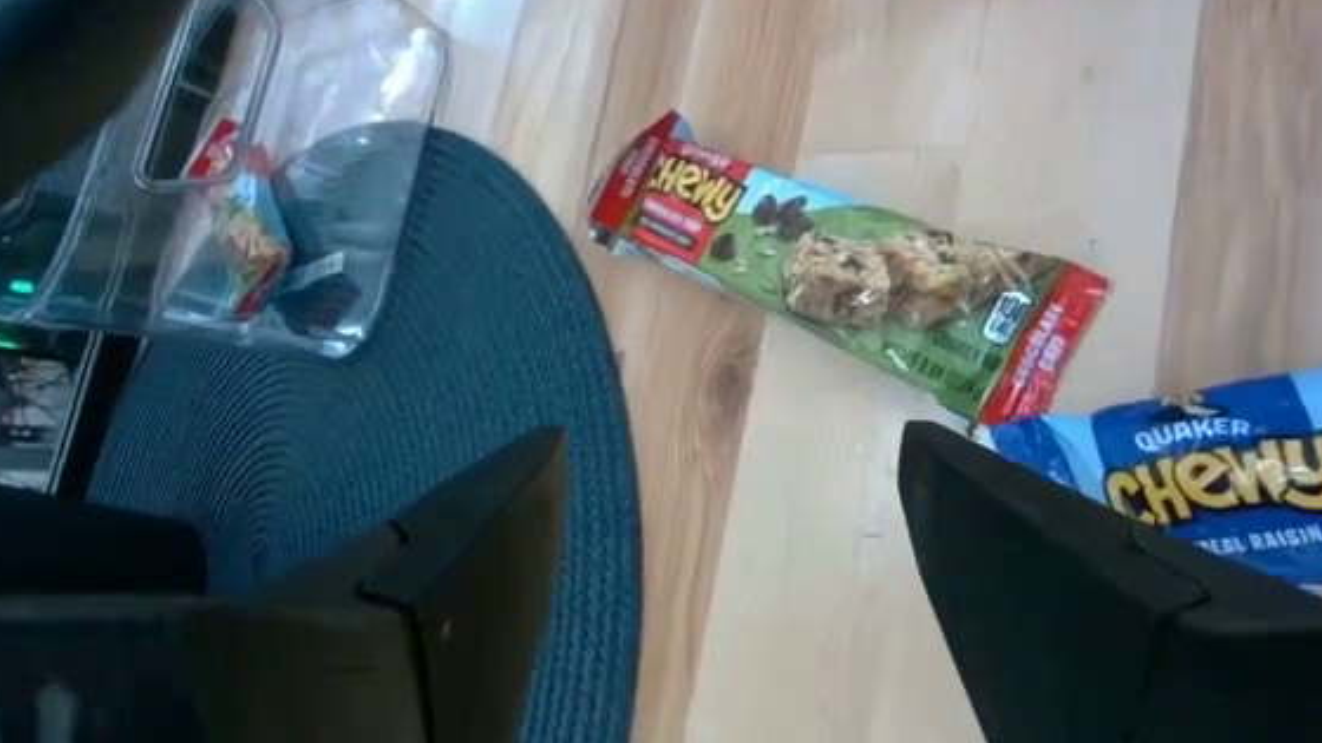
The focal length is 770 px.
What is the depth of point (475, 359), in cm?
26.1
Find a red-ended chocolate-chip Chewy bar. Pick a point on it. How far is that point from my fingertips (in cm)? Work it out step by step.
Where the fingertips would meet: pixel (739, 462), depth ≈ 11.0 cm
Red-ended chocolate-chip Chewy bar: pixel (855, 272), depth ≈ 17.2 cm
Ahead = object depth - fingertip depth = 17.2 - 11.0 = 6.2 cm
Right of the fingertips ≈ 3.2 cm
Down from the fingertips ≈ -3.2 cm
Total distance = √(ahead² + right² + down²) = √(6.2² + 3.2² + (-3.2)²) = 7.7 cm
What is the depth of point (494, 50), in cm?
29.9
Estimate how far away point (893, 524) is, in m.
0.170
